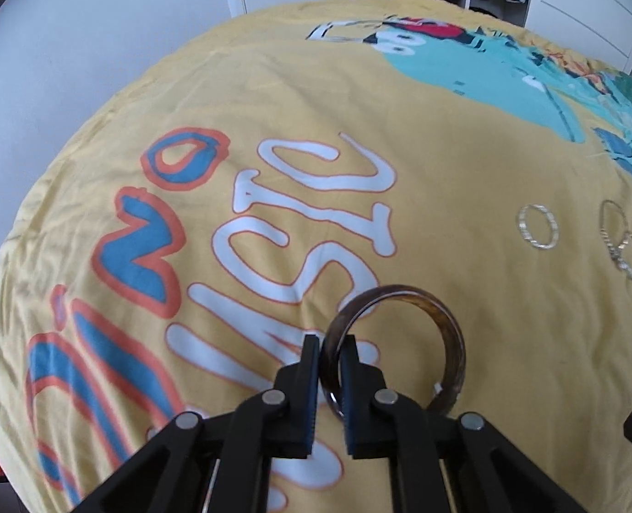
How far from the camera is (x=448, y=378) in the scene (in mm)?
118

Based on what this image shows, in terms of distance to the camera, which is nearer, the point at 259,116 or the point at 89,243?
the point at 89,243

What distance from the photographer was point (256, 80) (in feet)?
0.952

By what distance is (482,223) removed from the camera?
6.87 inches

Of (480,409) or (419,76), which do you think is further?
(419,76)

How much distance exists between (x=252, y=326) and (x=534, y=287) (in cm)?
18.2

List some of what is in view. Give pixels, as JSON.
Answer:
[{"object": "dark brown bangle", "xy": [449, 327]}]

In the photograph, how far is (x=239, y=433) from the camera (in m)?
0.062

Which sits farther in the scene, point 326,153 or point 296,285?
point 326,153

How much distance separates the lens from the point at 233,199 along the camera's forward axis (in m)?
0.191

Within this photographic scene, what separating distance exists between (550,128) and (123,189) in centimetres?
48.5

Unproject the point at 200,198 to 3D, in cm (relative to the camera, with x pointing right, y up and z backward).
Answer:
(-8.7, 4.4, -19.6)

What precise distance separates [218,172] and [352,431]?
8.01 inches

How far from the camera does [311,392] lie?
0.082 meters

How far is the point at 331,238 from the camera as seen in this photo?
17.4cm

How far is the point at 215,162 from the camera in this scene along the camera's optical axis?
21.5 cm

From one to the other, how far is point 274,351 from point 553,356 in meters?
0.173

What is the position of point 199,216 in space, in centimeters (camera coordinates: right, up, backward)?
(-8.3, 2.9, -18.7)
